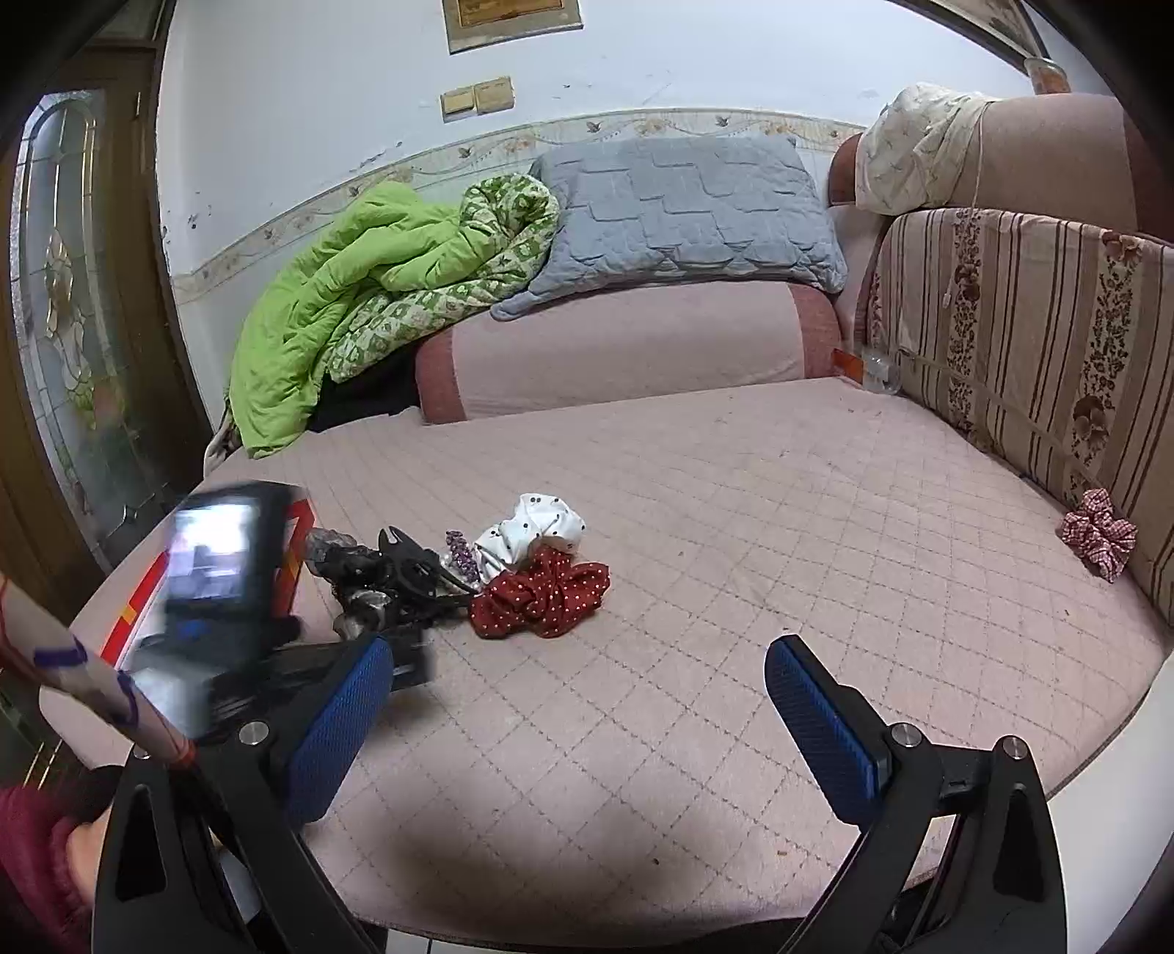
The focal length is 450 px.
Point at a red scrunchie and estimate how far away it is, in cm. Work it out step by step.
Position in the image: (548, 597)
Edge pixels: (482, 636), (593, 562)
Apparent size = √((593 - 482)² + (636 - 562)²) = 133 px
True size ≈ 9.5 cm
Depth = focal length · true size / apparent size = 450 · 9.5 / 133 = 32.1 cm
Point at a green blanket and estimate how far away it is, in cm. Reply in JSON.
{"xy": [401, 266], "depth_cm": 74.2}
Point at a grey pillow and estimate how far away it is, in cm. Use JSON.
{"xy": [706, 207], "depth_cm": 67.5}
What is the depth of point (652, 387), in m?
0.756
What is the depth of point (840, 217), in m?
0.667
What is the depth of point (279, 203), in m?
0.810
